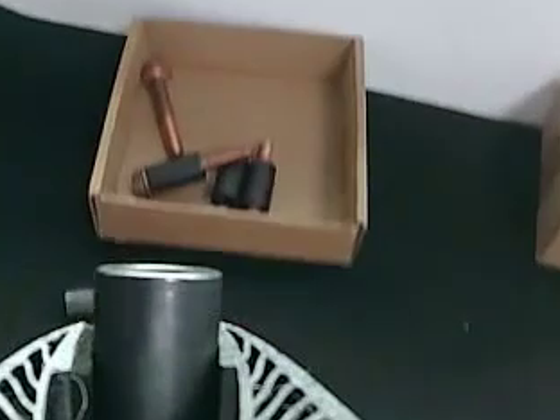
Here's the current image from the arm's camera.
Tell me the distance from the viewpoint to the spot at pixel <87, 164>. Give it in cm. Roughly is fine. Answer in JSON.
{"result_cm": 51}
Tell me the distance from the viewpoint to the spot at pixel <149, 227>. Give it in cm. Roughly is fine. Answer in JSON.
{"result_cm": 47}
Tell me the distance from the viewpoint to the spot at pixel <478, 72>. Give it in cm. Roughly is fine. Answer in JSON.
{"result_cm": 55}
Tell me the distance from the viewpoint to the spot at pixel <385, 153>. Give it in cm. Roughly is fine. Answer in JSON.
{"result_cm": 54}
Tell me the distance from the viewpoint to the spot at pixel <528, 52>. Give it in cm. Roughly is fine. Answer in JSON.
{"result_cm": 53}
Tell me the distance from the viewpoint to the spot at pixel <74, 194>. Give it in cm. Roughly is fine. Answer in JSON.
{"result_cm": 50}
How far into the scene is the spot at pixel <9, 9>, counting from the camera in cm? Roughly is fine. Answer in JSON.
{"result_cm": 60}
